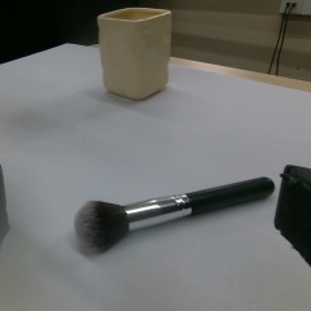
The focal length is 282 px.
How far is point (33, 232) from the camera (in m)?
0.220
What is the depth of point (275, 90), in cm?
40.6
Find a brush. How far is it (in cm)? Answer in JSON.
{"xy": [165, 206], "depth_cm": 21.1}
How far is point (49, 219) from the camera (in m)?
0.230
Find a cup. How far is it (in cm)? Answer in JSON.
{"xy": [135, 52], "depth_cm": 36.1}
